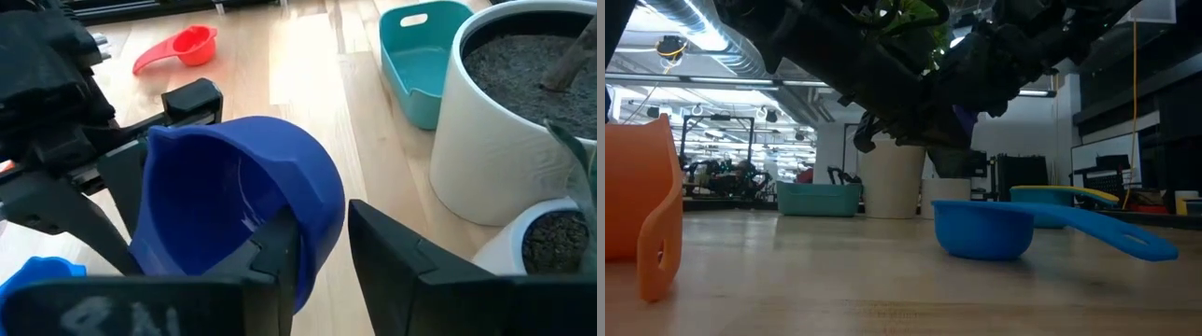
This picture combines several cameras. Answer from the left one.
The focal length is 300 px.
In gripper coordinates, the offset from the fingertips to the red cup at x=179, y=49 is 18 centimeters left, 6 centimeters up and 37 centimeters forward.
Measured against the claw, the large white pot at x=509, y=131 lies right.
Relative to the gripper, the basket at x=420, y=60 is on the right.
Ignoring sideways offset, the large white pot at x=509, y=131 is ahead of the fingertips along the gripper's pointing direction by 7 centimeters.
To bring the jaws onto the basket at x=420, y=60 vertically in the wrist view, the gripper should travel 5 centimeters up.
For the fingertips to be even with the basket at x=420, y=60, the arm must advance 33 centimeters.
